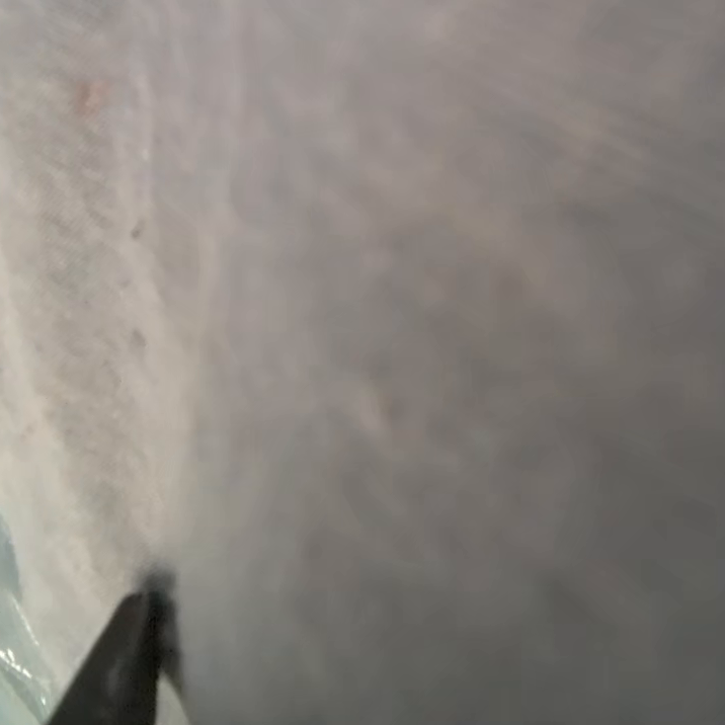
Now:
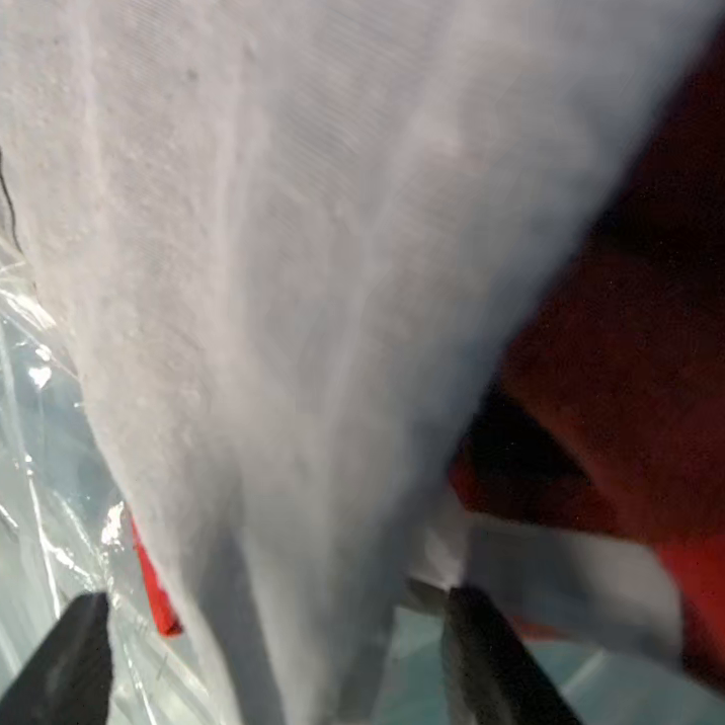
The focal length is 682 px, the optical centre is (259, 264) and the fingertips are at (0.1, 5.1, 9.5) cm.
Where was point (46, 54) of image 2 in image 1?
out of view
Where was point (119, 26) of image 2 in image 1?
[44, 267]
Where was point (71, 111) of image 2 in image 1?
out of view
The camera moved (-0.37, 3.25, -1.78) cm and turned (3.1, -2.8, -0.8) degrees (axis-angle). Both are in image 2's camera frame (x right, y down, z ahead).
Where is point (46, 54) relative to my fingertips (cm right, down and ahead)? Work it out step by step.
Match in image 1: out of view, so can't triangulate
Estimated depth ≈ 10.9 cm
Right of the camera ≈ -3.4 cm
Down from the camera ≈ -3.1 cm
Offset = (right, down, depth) − fingertips = (-3.4, -3.1, 10.9) − (0.1, 5.1, 9.5) = (-3.5, -8.2, 1.4) cm
Is that point where the fingertips would close? no
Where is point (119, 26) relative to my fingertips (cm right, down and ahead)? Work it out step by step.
Match in image 1: (44, 267)
Lens distortion: small
With the camera's turn undone = (44, 267) rotated by (-3.1, 2.8, 0.8) degrees = (80, 301)
Parallax in y = 301 − 26 = 275 px
Pixels from centre = 301 − 264 = 37 px
Depth = (focal length × move down − pixels from centre × move ahead) ÷ parallax = (682 × 3.25 − 37 × (-1.78)) ÷ 275 = (2216.5 − (-65.86)) ÷ 275 = 2282.36 ÷ 275 = 8.3 cm
Right of the camera ≈ -1.7 cm
Down from the camera ≈ -2.7 cm
Offset = (right, down, depth) − fingertips = (-1.7, -2.7, 8.3) − (0.1, 5.1, 9.5) = (-1.8, -7.8, -1.2) cm
Is that point where the fingertips would close? no
